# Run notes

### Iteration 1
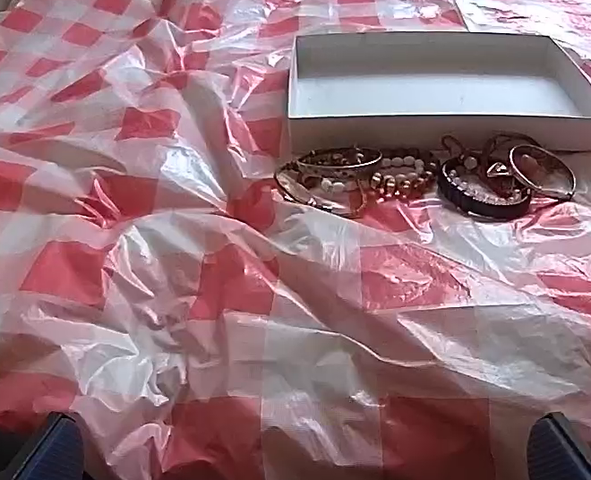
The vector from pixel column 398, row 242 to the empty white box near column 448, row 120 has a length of 15.9 cm.
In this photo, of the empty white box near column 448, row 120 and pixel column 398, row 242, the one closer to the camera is pixel column 398, row 242.

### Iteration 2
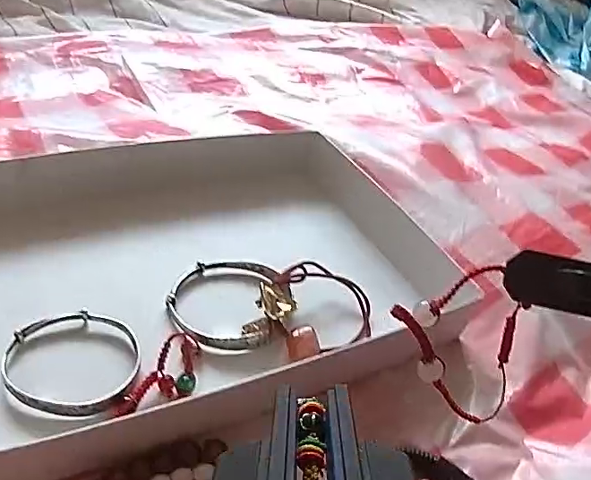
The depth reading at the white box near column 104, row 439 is 18.9 cm.
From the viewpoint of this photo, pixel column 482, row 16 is 105.2 cm away.
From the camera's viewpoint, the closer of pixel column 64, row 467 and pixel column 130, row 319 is pixel column 64, row 467.
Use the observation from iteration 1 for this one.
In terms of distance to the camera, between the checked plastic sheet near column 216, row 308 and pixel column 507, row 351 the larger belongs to the checked plastic sheet near column 216, row 308.
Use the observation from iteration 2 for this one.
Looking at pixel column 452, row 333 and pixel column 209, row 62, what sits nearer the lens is pixel column 452, row 333.
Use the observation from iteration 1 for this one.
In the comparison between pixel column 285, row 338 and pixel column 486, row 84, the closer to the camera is pixel column 285, row 338.
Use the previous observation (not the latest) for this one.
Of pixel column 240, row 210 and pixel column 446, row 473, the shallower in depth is pixel column 446, row 473.
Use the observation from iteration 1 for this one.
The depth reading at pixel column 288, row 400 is 26.3 cm.
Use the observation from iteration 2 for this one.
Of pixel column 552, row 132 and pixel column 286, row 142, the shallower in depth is pixel column 286, row 142.
